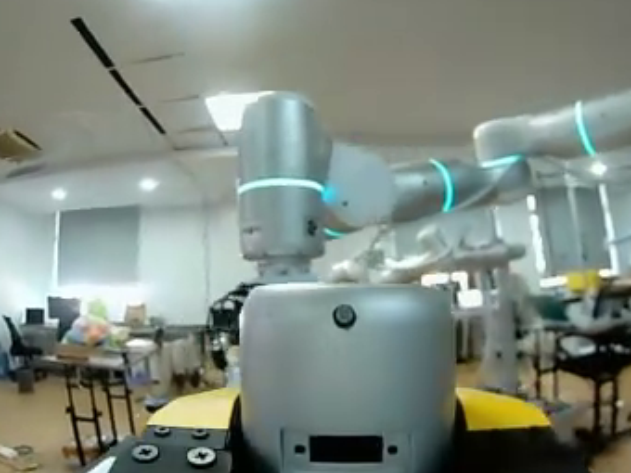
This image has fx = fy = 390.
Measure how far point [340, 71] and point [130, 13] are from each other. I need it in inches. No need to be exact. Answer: Around 62 in.
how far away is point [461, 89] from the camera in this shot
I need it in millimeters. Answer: It's roughly 3025 mm from the lens.
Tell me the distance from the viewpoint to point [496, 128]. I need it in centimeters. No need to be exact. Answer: 67 cm from the camera.
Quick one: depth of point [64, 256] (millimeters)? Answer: Depth: 4609 mm.
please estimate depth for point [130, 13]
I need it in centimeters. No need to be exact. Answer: The depth is 188 cm.
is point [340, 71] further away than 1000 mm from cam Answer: yes
